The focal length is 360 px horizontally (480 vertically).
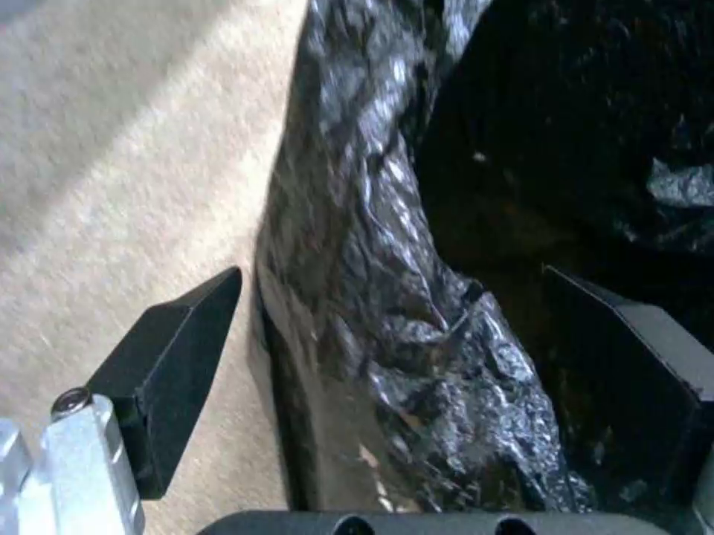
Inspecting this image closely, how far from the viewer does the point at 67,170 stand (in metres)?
0.33

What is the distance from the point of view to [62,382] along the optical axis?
0.931 feet

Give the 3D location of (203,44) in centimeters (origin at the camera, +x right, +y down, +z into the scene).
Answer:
(-16.6, -18.2, 38.9)

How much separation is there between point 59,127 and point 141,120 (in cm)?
6.9

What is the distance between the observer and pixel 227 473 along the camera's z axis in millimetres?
289

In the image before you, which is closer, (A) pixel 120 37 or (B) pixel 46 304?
(B) pixel 46 304

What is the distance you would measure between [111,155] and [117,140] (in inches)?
0.53

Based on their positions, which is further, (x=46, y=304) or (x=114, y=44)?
(x=114, y=44)

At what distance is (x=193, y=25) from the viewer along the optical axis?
392 millimetres

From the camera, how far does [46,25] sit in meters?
0.35

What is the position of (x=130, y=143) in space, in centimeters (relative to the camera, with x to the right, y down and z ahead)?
(-21.6, -9.1, 34.4)

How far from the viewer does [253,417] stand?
30.4 centimetres

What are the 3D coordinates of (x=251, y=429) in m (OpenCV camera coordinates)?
(-0.088, 0.099, 0.301)

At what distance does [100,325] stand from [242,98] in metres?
0.21

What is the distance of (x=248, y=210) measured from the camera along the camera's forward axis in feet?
1.16

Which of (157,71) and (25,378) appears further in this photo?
(157,71)

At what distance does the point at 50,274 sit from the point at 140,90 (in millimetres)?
154

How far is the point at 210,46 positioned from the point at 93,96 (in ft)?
0.39

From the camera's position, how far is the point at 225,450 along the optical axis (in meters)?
0.29

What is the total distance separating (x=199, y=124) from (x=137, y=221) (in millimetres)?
95

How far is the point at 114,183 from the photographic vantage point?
33.1 cm
